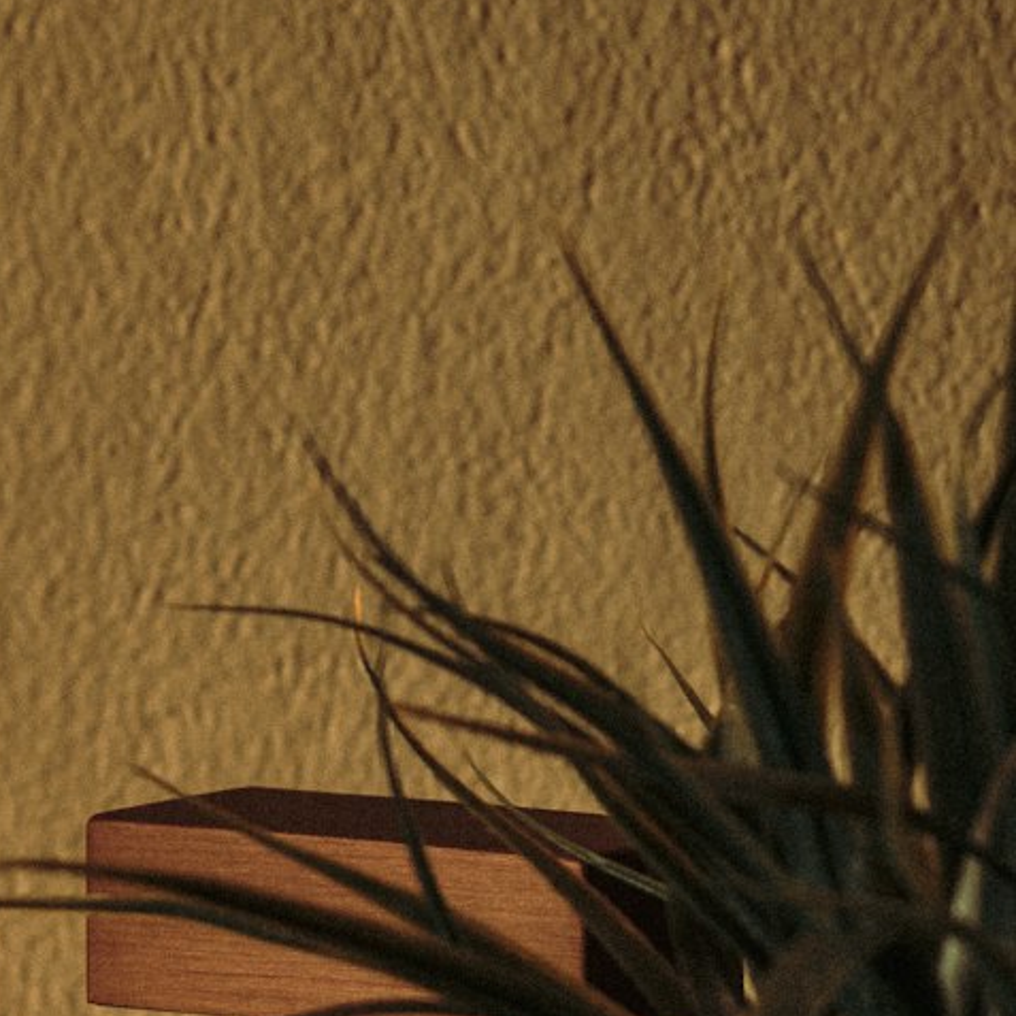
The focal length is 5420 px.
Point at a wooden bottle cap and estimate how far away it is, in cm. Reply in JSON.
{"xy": [309, 829], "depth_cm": 54.6}
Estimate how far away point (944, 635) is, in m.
0.468
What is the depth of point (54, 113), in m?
0.626
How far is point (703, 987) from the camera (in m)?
0.498
